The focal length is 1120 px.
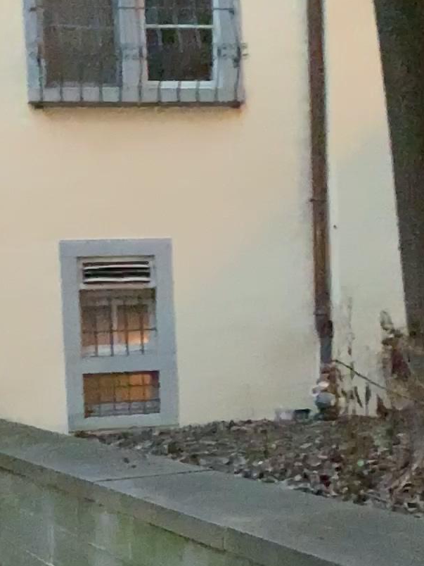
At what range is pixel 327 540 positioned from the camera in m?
2.67

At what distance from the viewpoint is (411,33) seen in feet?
15.8

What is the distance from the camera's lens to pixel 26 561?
4335 mm

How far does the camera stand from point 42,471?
166 inches

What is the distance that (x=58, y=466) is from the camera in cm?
413
